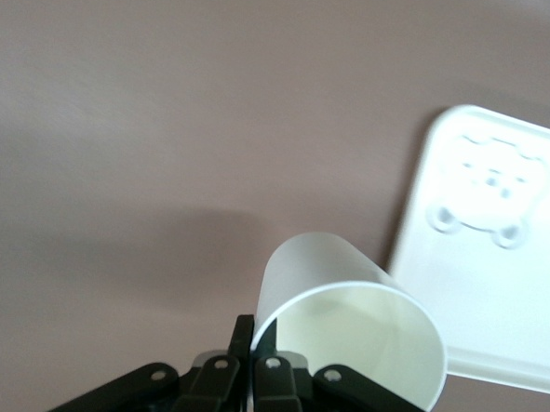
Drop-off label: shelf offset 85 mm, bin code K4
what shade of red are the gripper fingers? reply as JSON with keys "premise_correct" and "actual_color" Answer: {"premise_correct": false, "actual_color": "black"}
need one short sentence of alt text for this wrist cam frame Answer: A black gripper at a white cup beside a white tray with a bear design on a plain brownish surface.
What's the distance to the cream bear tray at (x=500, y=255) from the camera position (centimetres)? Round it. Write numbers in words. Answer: Thirty-one centimetres.
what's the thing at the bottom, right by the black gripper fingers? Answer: A white cup
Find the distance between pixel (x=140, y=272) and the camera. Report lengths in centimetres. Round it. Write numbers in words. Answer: Twenty-eight centimetres.
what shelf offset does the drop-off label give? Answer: The label gives a shelf offset of 85 mm.
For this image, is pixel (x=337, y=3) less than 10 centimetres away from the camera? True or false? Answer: False.
